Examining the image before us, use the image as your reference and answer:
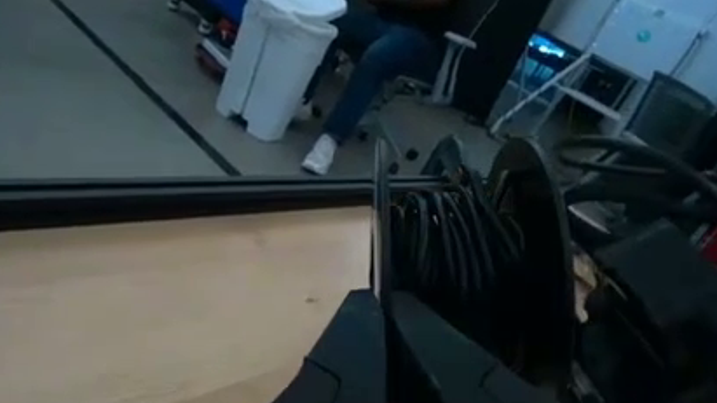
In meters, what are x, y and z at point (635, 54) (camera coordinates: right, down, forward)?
(2.007, -1.062, 4.195)

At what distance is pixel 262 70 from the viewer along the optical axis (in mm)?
2658

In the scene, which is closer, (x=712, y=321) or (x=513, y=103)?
(x=712, y=321)

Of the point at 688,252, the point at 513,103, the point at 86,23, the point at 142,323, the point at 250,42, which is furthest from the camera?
the point at 513,103

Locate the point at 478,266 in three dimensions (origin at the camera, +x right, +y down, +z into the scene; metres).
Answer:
(0.027, 0.014, 0.127)

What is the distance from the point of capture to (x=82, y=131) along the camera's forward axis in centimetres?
203.8

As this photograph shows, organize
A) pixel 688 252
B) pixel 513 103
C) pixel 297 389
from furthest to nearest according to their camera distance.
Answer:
1. pixel 513 103
2. pixel 688 252
3. pixel 297 389

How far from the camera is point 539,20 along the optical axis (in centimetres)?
441.6

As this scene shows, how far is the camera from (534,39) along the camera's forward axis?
476.1 centimetres

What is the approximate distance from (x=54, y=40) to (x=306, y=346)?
9.492 feet

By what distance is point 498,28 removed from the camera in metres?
4.39

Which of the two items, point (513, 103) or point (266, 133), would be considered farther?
point (513, 103)

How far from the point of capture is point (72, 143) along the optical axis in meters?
1.93

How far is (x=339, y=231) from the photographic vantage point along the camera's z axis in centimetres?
44.2

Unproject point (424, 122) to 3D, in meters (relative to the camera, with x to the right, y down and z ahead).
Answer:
(0.452, -0.541, 3.948)

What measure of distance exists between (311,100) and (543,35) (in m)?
2.44

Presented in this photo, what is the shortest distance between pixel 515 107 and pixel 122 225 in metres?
4.89

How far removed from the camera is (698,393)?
0.746ft

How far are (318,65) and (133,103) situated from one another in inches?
33.43

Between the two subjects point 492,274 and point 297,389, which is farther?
point 492,274

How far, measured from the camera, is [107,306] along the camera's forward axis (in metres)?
0.27

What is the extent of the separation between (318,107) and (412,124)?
765 millimetres

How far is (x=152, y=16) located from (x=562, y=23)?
123.93 inches
